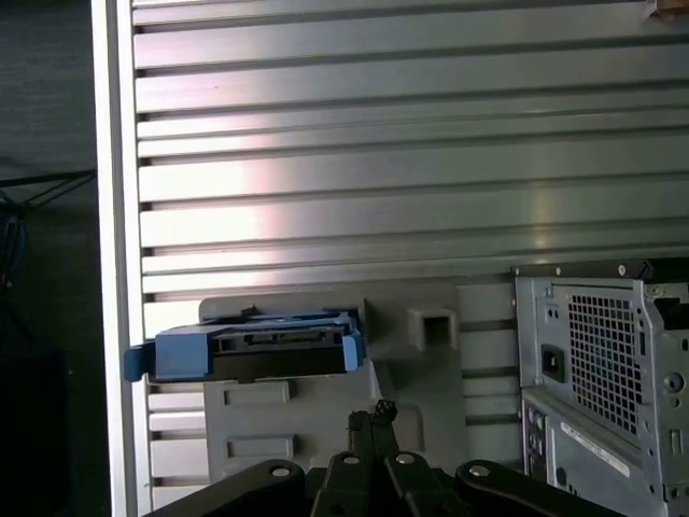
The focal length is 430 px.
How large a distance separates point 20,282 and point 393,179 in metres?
1.30

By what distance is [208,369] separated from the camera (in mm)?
208

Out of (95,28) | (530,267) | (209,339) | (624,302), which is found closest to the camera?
(209,339)

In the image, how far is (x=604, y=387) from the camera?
25.5cm

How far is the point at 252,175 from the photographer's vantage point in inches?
14.60

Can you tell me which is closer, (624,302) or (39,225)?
(624,302)

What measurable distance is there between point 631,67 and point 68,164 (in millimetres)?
1380

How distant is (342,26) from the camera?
370 millimetres

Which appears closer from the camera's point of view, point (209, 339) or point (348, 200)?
point (209, 339)

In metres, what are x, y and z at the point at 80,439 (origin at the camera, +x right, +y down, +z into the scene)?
(-0.742, 0.496, 1.192)

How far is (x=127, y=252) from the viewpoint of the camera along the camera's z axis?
1.222 ft

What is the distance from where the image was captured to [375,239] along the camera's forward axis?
1.202 ft

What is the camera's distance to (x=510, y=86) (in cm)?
36.6

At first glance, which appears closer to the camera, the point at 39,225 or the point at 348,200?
the point at 348,200

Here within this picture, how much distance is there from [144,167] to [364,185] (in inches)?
7.66

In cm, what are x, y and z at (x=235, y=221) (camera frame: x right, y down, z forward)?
(-9.3, -3.7, 37.0)

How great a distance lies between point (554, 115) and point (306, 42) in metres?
0.23

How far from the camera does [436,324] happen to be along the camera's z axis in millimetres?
342

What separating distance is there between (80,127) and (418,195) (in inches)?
49.61

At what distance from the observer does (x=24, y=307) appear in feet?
3.99

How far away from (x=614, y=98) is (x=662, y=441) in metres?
0.30

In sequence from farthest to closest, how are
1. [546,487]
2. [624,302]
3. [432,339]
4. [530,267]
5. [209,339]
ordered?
1. [432,339]
2. [530,267]
3. [624,302]
4. [209,339]
5. [546,487]

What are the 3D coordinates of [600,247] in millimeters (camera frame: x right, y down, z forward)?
(220, -15, 361)
